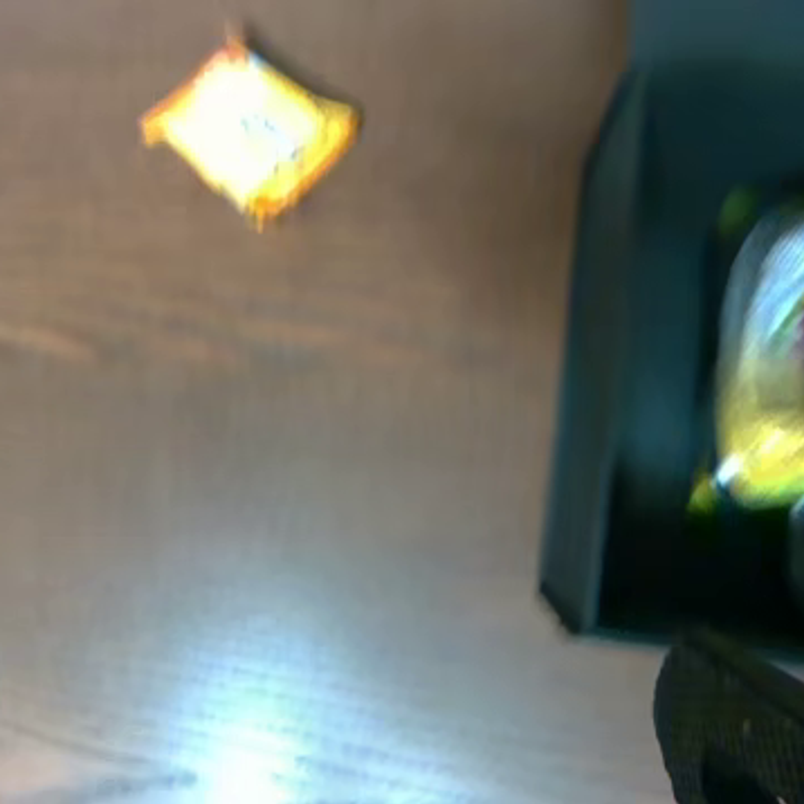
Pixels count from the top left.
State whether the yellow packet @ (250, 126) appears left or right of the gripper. left
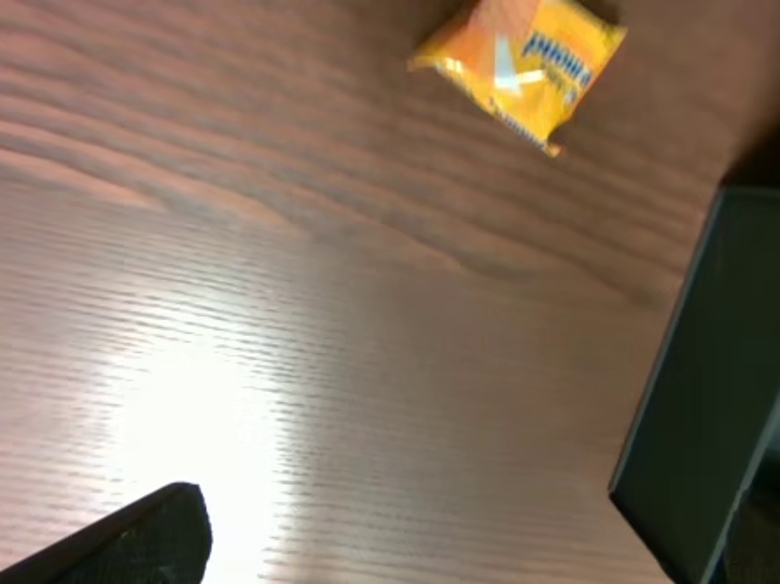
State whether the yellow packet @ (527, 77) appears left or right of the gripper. right
